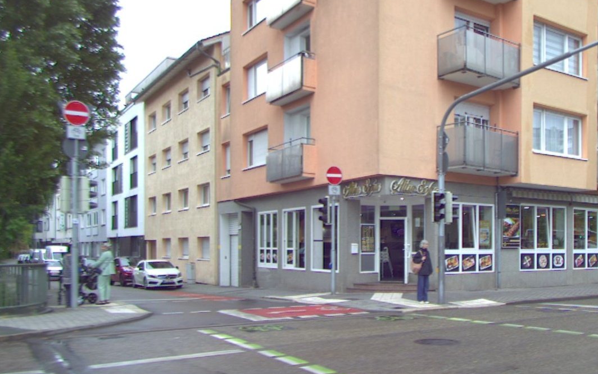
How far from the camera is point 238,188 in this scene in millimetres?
25318

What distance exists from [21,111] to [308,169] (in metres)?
8.97

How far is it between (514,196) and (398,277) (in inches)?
215

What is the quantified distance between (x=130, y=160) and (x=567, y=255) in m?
33.4

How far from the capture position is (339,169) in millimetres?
18308

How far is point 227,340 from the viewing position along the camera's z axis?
8.65 m

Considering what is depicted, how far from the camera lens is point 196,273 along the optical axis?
30198 millimetres

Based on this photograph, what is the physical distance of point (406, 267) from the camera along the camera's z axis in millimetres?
18834

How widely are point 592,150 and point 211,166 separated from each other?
17642mm

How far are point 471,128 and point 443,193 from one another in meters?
2.95

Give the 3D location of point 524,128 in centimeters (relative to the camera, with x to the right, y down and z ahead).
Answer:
(775, -192, 1878)

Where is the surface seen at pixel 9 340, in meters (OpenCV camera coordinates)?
(-4.71, 2.42, 9.19)

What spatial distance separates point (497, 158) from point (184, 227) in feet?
63.5

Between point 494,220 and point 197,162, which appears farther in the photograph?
point 197,162

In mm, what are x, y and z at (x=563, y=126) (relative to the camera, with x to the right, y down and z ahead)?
(9946, -2185, 20470)

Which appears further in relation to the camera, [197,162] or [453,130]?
[197,162]

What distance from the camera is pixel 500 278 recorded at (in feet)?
63.7

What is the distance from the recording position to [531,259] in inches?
801

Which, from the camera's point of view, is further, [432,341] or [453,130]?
[453,130]

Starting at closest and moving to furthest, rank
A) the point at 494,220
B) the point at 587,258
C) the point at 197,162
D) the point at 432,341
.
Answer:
the point at 432,341, the point at 494,220, the point at 587,258, the point at 197,162

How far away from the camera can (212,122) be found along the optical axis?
28.9 m

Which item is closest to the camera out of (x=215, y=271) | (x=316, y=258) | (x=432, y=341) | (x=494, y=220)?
(x=432, y=341)

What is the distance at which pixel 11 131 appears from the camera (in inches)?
567
